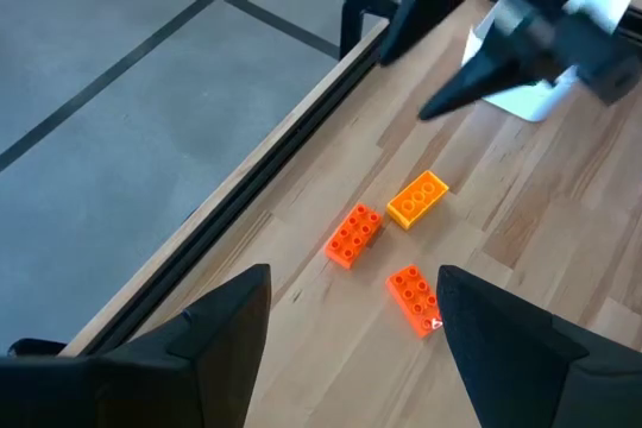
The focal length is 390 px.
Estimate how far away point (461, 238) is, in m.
0.416
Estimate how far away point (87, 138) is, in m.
1.515
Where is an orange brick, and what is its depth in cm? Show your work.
Position in the image: (414, 296)
Opposite edges: (400, 273), (434, 328)
Size in pixels = √((434 - 400)² + (328 - 273)²) = 65 px
Real size ≈ 6.0 cm
Distance from the camera = focal length × real size / size in pixels = 390 × 6.0 / 65 = 36.0 cm
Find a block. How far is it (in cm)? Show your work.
Position in the image: (425, 190)
Opposite edges: (406, 188), (427, 209)
Size in pixels = √((427 - 406)² + (209 - 188)²) = 30 px
Real size ≈ 3.2 cm
Distance from the camera = focal length × real size / size in pixels = 390 × 3.2 / 30 = 41.6 cm
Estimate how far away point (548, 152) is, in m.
0.462
